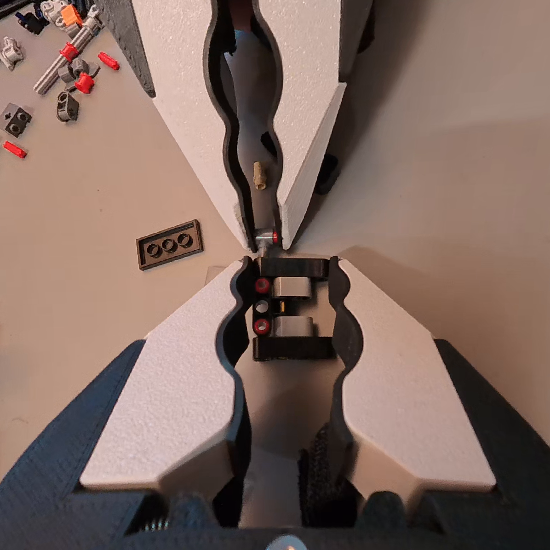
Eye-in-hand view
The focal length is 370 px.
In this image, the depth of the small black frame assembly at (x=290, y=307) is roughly 6.0 in.
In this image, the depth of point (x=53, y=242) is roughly 7.9 in.
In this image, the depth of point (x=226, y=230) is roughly 6.8 in.
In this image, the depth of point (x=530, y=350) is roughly 4.9 in.
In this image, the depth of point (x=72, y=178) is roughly 8.3 in.
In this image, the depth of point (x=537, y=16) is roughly 6.4 in.
